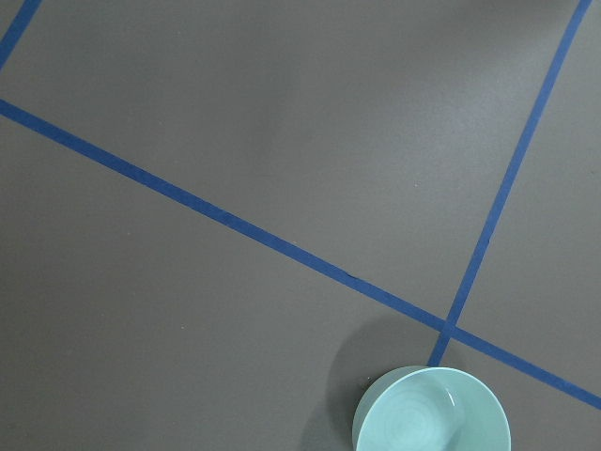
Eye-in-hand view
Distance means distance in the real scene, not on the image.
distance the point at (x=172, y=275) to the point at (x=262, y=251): 2.8 inches
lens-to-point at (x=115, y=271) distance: 12.6 inches
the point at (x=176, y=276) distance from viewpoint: 12.9 inches
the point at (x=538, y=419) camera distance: 14.6 inches
